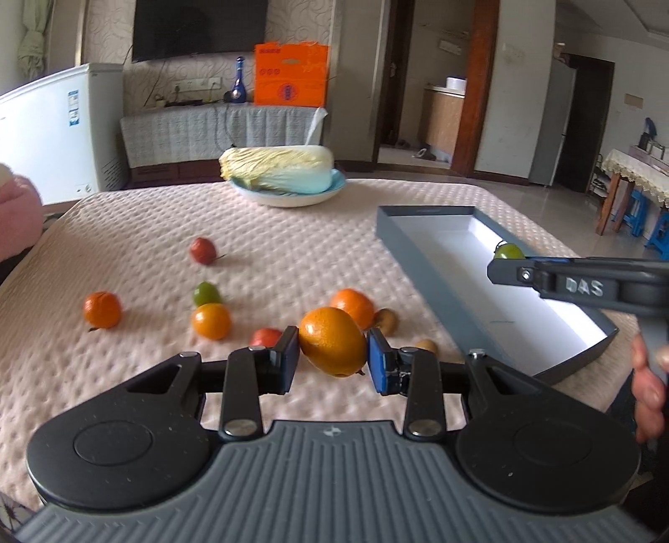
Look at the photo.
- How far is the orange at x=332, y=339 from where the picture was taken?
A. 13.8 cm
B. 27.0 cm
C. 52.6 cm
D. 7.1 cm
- A
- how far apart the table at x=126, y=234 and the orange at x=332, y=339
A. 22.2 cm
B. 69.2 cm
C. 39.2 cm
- C
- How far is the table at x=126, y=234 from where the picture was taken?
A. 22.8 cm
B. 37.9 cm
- B
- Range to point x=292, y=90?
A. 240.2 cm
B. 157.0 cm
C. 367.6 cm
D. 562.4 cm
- B
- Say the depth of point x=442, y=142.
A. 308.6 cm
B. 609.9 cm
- A
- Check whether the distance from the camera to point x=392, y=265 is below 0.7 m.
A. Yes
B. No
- A
